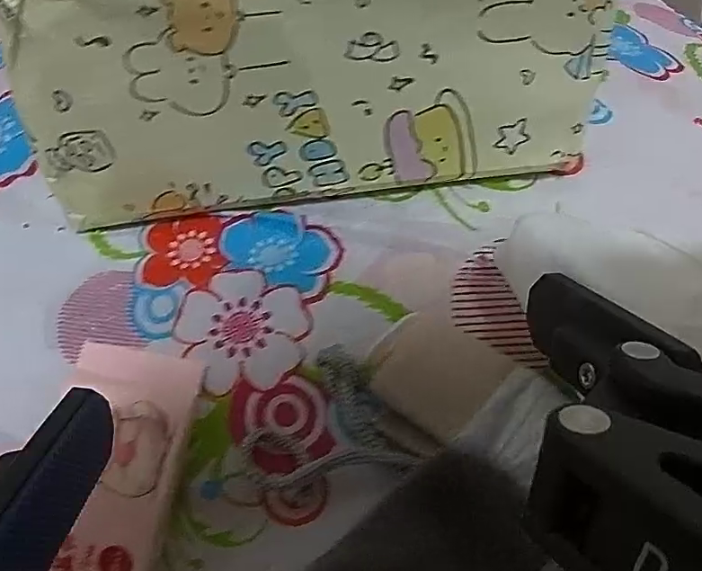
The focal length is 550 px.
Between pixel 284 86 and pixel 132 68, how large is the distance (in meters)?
0.044

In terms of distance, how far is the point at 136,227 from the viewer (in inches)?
7.40

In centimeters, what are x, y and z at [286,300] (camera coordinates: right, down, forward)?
(-2.0, 0.5, 16.8)

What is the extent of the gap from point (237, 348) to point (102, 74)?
0.087 metres

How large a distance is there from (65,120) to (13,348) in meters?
0.074

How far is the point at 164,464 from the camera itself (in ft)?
0.406

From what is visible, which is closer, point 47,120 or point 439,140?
point 47,120

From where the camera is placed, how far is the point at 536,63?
0.164 metres

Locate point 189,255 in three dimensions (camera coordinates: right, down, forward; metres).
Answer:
(-0.054, -0.009, 0.180)

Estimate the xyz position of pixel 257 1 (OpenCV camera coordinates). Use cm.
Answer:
(-2.4, -7.3, 12.9)

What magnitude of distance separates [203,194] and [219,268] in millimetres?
26

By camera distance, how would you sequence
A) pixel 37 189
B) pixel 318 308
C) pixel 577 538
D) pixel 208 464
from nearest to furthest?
pixel 577 538 < pixel 208 464 < pixel 318 308 < pixel 37 189

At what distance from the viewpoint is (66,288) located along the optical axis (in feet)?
0.553

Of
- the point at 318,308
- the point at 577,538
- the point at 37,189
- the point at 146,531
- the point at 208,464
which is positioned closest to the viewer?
the point at 577,538

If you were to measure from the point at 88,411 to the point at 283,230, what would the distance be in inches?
4.05

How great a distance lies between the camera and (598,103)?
9.70 inches

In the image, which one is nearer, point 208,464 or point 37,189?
point 208,464

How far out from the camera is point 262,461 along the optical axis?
0.445ft

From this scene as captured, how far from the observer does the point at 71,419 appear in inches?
3.70

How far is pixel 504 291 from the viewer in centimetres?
17.2

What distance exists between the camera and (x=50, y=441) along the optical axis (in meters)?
0.086

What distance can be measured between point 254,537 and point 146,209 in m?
0.113

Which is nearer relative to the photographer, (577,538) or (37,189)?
(577,538)
